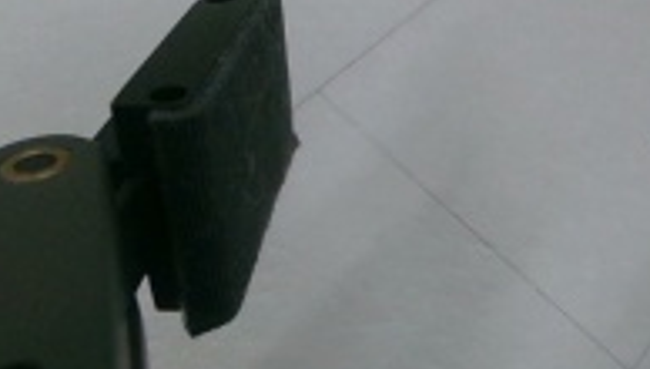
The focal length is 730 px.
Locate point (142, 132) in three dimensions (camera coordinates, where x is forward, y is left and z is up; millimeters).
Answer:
(83, 20, 6)

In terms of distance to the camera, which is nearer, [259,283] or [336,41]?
[259,283]

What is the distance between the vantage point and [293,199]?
0.538ft

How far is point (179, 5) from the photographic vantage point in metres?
0.186

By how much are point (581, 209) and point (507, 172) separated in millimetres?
19

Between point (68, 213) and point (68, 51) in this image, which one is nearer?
point (68, 213)

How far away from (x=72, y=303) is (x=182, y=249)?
0.85 inches

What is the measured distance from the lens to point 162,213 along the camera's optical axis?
0.085 metres

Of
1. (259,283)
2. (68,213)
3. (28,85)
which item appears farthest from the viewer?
(28,85)

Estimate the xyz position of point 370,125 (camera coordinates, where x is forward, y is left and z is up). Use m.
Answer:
(0.171, -0.011, 0.014)

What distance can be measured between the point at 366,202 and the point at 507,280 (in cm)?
3.5

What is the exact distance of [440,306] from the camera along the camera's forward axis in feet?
0.503

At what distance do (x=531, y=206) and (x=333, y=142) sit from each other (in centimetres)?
4.8

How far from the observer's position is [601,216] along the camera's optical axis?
6.32 inches

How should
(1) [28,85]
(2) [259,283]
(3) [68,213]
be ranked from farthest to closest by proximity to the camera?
(1) [28,85] → (2) [259,283] → (3) [68,213]

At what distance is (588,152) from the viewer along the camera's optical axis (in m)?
0.167

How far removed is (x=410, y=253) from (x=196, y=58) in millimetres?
83

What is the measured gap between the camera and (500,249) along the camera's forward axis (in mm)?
158

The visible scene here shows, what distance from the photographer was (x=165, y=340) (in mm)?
152

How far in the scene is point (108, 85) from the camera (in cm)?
17.7

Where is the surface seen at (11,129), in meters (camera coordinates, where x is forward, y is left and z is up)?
(0.172, 0.069, 0.013)

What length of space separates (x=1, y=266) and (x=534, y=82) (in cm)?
13.6

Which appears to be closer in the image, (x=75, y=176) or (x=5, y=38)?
(x=75, y=176)
